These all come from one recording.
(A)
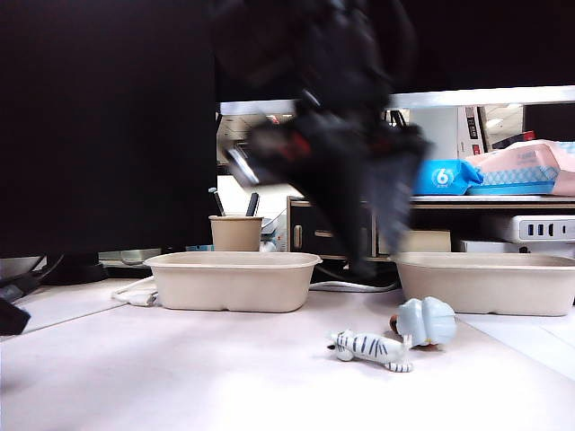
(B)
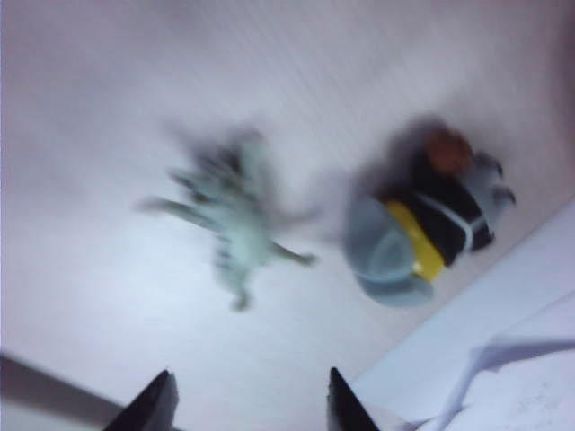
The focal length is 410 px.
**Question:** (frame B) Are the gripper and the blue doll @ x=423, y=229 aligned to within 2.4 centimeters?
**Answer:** no

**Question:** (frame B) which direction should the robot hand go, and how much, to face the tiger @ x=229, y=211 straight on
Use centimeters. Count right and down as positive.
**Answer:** (-1.2, -1.5)

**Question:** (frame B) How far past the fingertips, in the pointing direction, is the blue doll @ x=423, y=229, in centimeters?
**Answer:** 4.9

